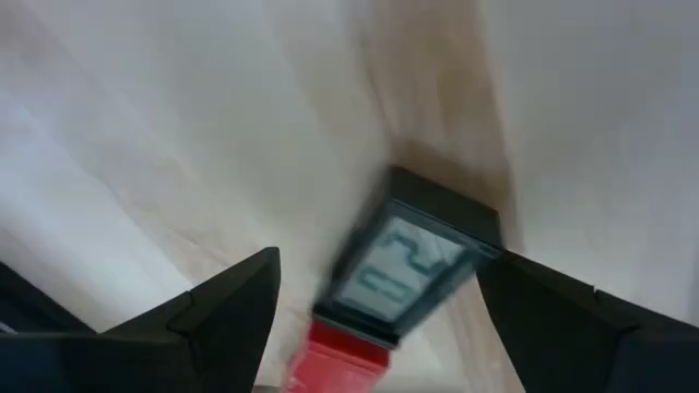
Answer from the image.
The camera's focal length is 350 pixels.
- the small black clock offset left or right: 1 cm to the right
- depth at the small black clock: 10 cm
